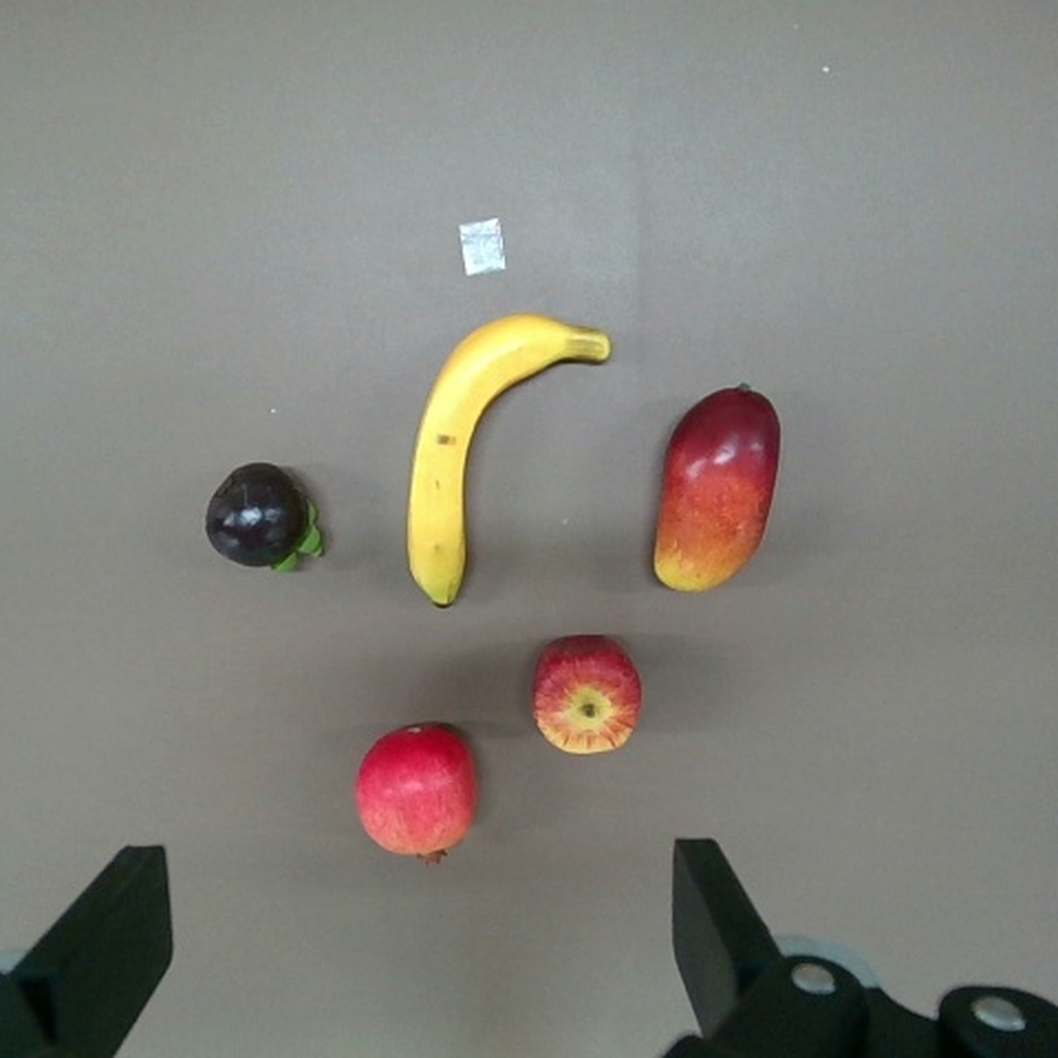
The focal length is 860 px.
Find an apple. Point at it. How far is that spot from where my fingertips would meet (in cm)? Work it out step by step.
Where the fingertips would meet: pixel (427, 861), depth ≈ 16.4 cm
Apple: pixel (585, 693), depth ≈ 49.6 cm
Forward = object depth − fingertip depth = 49.6 − 16.4 = 33.2 cm
Right of the fingertips ≈ 7.1 cm
Down from the fingertips ≈ 2.7 cm
Straight-line distance = √(forward² + right² + down²) = √(33.2² + 7.1² + 2.7²) = 34.1 cm
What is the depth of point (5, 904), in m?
0.620
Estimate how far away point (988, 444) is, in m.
0.510
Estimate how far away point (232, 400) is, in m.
0.534
